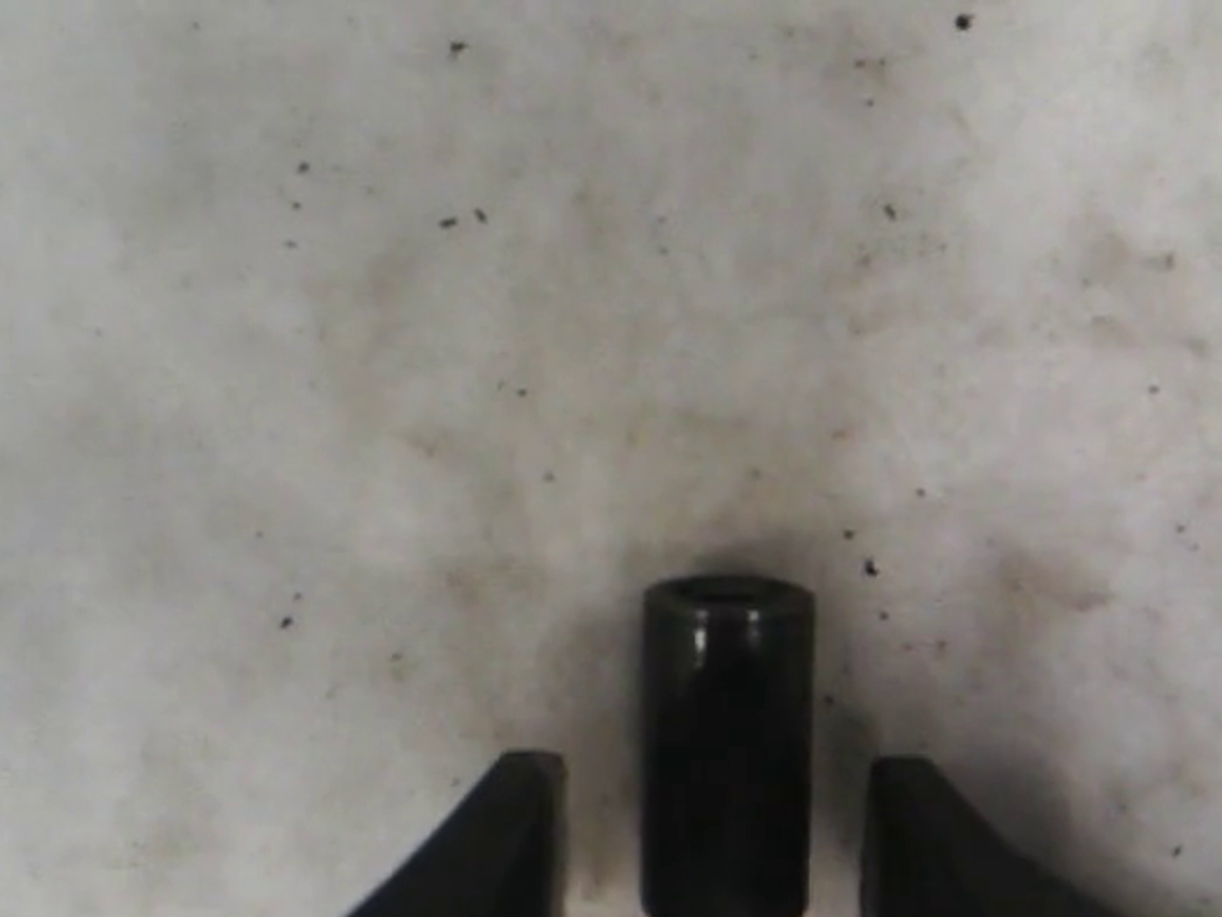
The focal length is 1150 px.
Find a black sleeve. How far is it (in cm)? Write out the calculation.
Position in the image: (728, 747)
Opposite edges: (641, 754), (811, 759)
Span in the image = √((811 - 641)² + (759 - 754)²) = 170 px
True span ≈ 1.8 cm
Distance from the camera = focal length × true span / span in the image = 1150 × 1.8 / 170 = 12.2 cm
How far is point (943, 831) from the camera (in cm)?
9.6
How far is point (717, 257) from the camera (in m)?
0.126
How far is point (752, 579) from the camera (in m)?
0.127
